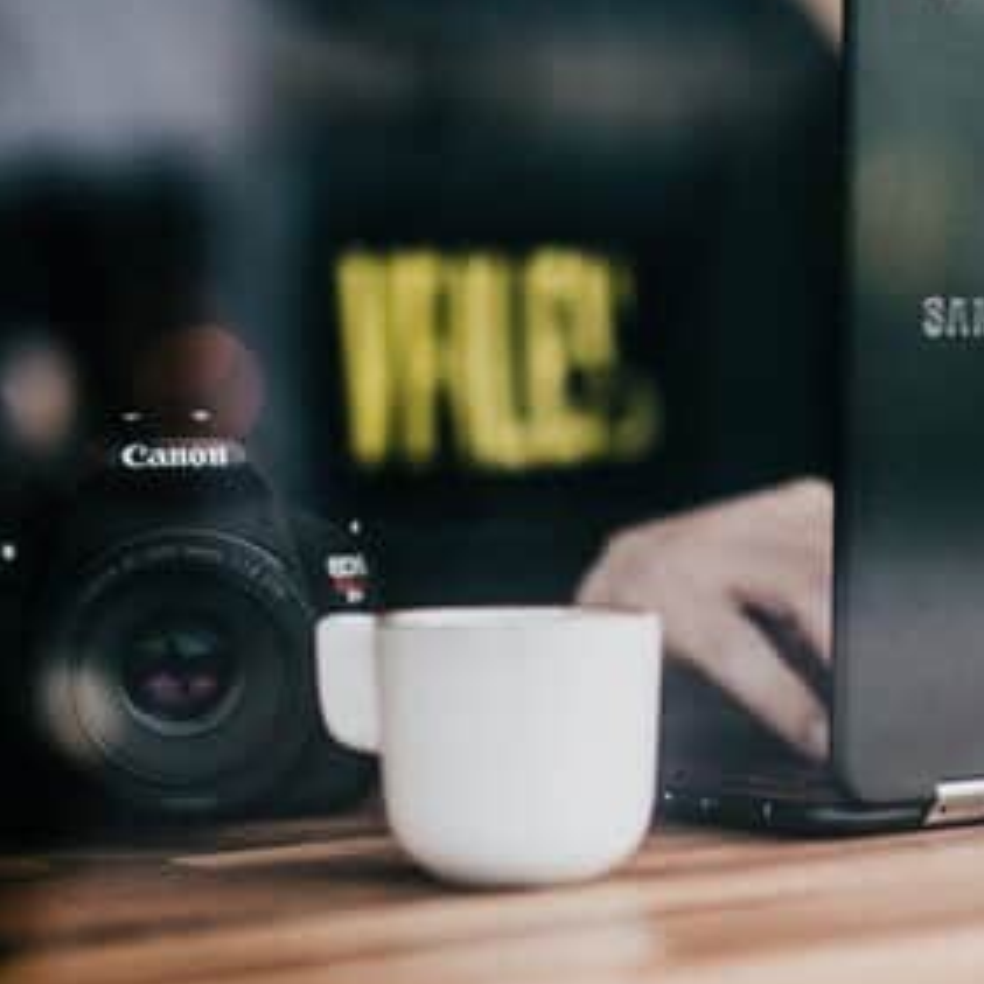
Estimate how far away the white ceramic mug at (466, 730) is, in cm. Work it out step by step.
Opposite edges: (323, 723), (660, 723)
Real size ~ 8.2 cm
Size in pixels = 660 - 323 = 337 px
Focal length ~ 2330 px
Depth = focal length * real size / size in pixels = 2330 * 8.2 / 337 = 56.7 cm
